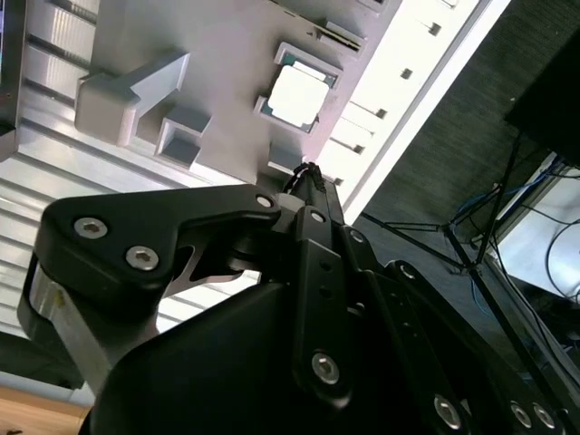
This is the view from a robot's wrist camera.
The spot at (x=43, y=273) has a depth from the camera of 7.7 cm.
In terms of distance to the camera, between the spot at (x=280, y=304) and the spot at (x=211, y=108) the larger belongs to the spot at (x=211, y=108).
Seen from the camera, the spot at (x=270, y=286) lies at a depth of 9.0 cm.
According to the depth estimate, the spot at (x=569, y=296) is 141.8 cm from the camera.
